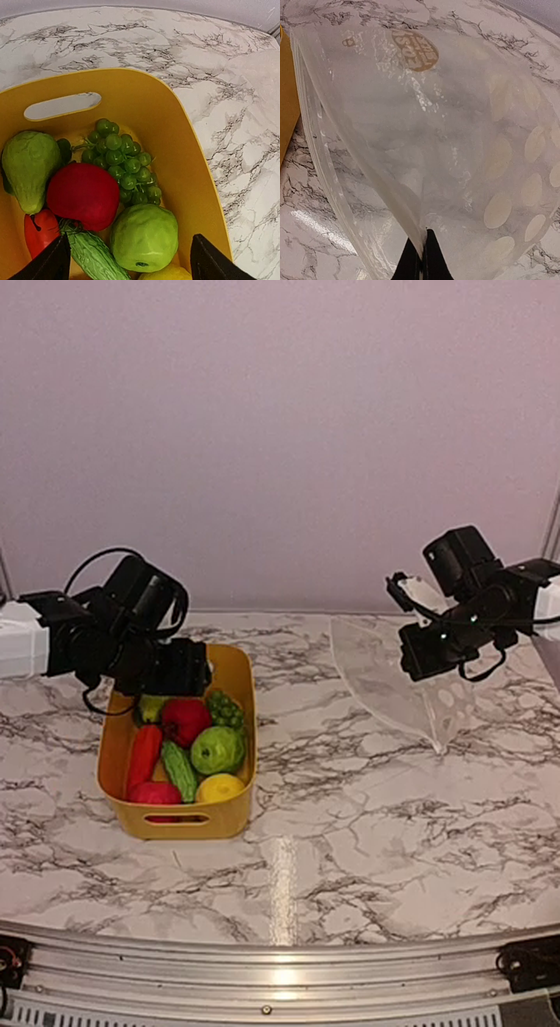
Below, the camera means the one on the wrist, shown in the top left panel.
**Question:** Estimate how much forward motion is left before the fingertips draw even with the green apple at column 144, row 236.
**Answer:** 6.0 centimetres

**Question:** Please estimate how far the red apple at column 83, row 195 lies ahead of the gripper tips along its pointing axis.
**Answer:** 7.6 centimetres

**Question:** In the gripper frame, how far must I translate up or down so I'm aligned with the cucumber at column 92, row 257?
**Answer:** Down: 10.2 centimetres

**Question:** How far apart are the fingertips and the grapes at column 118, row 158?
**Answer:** 13.3 centimetres

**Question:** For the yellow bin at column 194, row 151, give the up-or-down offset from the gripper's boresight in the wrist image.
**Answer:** Up: 0.9 centimetres

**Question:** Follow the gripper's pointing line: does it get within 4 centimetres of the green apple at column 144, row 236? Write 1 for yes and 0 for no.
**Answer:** 0

